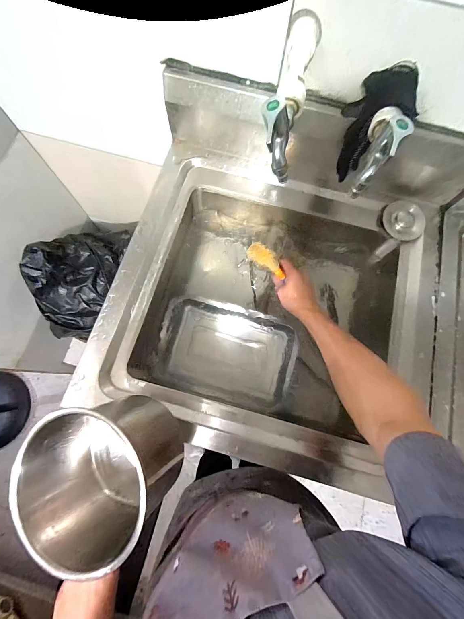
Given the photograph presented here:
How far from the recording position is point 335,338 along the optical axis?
0.464 metres

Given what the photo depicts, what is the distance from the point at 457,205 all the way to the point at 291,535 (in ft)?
2.088

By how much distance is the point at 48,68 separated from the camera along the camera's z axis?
742 millimetres

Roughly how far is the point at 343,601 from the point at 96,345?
1.442 ft

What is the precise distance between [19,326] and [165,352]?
2.268 ft

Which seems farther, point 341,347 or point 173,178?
point 173,178

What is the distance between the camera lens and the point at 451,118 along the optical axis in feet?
1.422

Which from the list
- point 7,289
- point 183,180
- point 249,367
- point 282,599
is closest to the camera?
point 282,599

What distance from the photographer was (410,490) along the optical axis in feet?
0.830

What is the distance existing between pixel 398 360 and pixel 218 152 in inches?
21.51

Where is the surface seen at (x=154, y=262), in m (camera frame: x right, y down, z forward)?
(-0.150, -0.092, 0.523)

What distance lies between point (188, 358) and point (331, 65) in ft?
1.954

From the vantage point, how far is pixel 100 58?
811mm

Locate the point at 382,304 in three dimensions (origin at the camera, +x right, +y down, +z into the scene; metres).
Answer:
(0.309, -0.011, 0.558)

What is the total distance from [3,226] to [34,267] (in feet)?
0.614

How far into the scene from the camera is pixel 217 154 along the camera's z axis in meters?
0.582

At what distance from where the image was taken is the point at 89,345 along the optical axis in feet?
1.524

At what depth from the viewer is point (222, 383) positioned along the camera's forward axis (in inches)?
25.02

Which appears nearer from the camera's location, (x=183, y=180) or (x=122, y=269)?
(x=122, y=269)

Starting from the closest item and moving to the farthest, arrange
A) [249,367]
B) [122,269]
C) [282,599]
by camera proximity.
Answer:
1. [282,599]
2. [122,269]
3. [249,367]

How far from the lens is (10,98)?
2.325 ft

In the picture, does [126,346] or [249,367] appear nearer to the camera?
[126,346]

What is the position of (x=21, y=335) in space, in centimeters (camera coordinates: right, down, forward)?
(-75.1, 9.2, 96.9)
